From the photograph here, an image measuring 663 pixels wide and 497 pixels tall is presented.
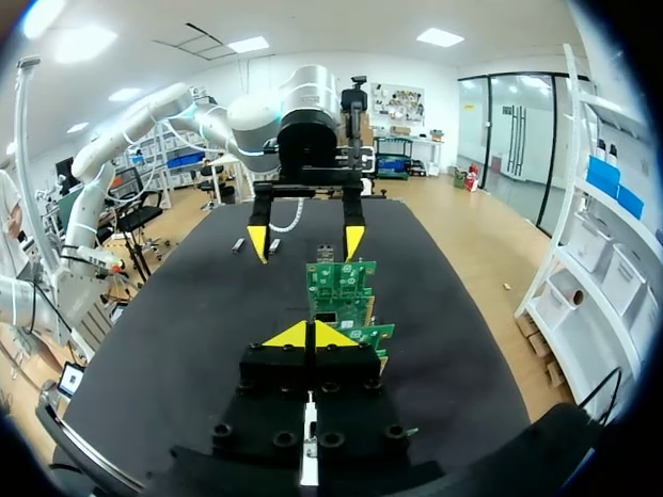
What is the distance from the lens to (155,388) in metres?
0.192

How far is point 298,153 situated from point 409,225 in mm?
446

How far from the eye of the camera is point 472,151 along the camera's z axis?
11.750 feet

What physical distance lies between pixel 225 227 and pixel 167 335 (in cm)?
38.7

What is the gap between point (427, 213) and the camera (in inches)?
97.34

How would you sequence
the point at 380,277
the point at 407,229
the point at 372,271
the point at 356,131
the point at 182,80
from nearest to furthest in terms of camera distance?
the point at 372,271, the point at 380,277, the point at 407,229, the point at 356,131, the point at 182,80

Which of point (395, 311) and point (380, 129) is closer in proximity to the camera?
point (395, 311)

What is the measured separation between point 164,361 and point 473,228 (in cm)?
270.3

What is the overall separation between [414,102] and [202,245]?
4.420 m

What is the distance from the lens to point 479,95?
2.813m

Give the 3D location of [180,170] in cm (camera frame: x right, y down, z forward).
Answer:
(-314.1, -164.0, 375.2)

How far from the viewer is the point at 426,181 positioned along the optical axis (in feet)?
11.802

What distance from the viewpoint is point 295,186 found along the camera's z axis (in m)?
0.267

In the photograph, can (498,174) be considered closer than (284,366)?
No

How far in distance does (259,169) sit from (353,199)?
267 millimetres

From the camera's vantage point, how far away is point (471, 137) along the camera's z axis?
3476mm

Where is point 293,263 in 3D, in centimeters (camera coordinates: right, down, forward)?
(-7.9, 3.2, 45.9)

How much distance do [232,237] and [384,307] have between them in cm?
42.1

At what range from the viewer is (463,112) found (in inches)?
134.20

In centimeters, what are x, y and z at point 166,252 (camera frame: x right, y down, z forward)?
(-171.6, 5.3, 189.0)

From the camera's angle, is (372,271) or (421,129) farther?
(421,129)

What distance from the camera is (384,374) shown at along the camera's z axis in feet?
0.822

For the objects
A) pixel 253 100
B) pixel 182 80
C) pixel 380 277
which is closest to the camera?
pixel 253 100
